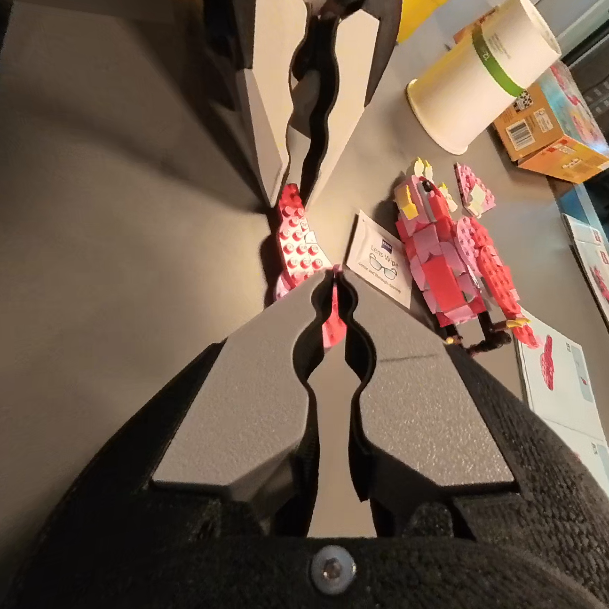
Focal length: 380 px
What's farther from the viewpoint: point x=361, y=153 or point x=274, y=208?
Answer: point x=361, y=153
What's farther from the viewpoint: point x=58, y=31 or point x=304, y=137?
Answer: point x=304, y=137
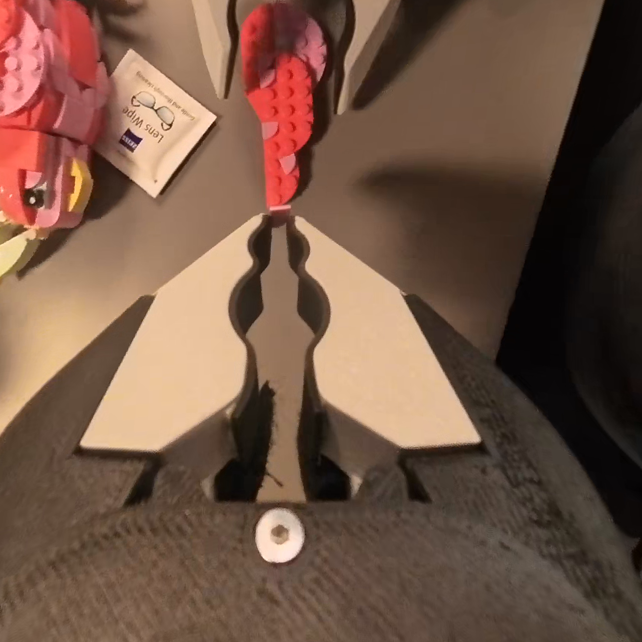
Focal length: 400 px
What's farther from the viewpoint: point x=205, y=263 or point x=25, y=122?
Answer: point x=25, y=122
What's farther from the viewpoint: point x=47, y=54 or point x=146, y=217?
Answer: point x=146, y=217
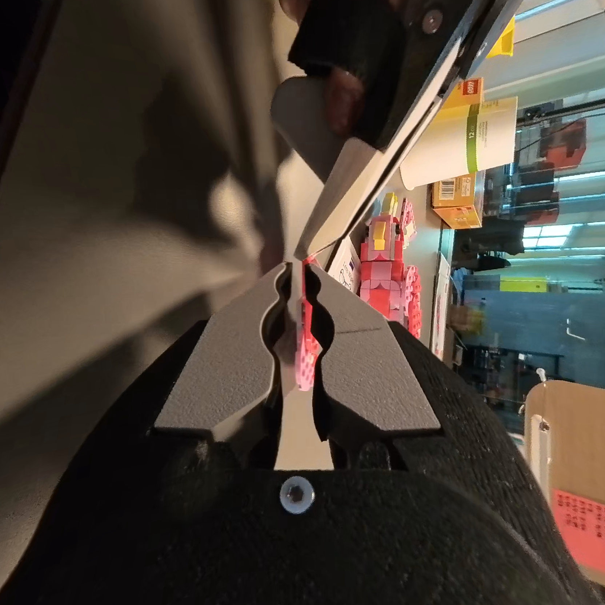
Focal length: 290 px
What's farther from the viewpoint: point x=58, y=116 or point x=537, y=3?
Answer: point x=537, y=3
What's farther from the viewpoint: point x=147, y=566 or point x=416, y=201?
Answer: point x=416, y=201
